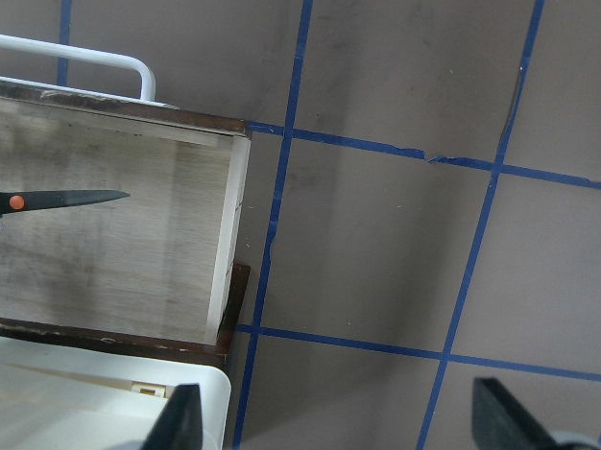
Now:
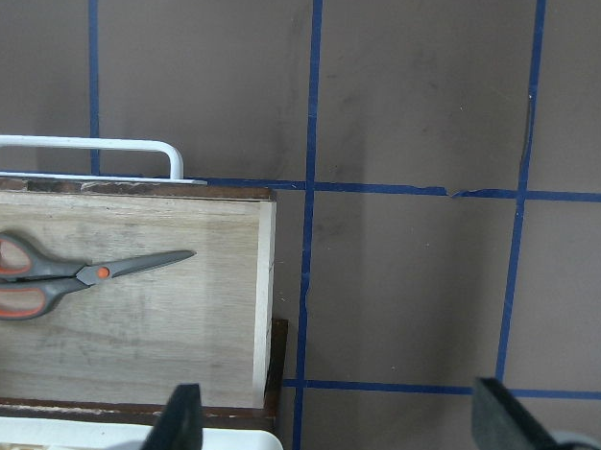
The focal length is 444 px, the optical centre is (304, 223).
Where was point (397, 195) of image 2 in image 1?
[376, 152]
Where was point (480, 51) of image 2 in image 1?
[479, 13]
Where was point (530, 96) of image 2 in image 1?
[521, 68]
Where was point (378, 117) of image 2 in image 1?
[367, 69]
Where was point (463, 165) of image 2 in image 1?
[445, 130]
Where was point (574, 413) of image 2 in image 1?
[514, 383]
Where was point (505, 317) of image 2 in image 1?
[463, 286]
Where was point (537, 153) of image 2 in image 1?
[518, 128]
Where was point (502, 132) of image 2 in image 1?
[488, 102]
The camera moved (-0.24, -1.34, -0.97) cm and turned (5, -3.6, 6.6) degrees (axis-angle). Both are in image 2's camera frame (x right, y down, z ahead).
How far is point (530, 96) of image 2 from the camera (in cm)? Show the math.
In image 1: (521, 68)
Lens distortion: small
Without the rotation = (521, 68) rotated by (-5, 3.6, -6.6) degrees = (532, 81)
Disparity in y = 81 − 96 = -15 px
Pixels from centre = 81 − 223 = -142 px
Depth = (focal length × move down − pixels from centre × move ahead) ÷ disparity = (444 × (-1.34) − (-142) × (-0.97)) ÷ (-15) = (-594.96 − 137.74) ÷ (-15) = -732.7 ÷ (-15) = 48.8 cm
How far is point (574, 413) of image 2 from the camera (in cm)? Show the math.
In image 1: (514, 383)
Lens distortion: small
Without the rotation = (514, 383) rotated by (-5, 3.6, -6.6) degrees = (578, 406)
Disparity in y = 406 − 413 = -7 px, too small to triangulate
Estimated depth ≈ 53.2 cm
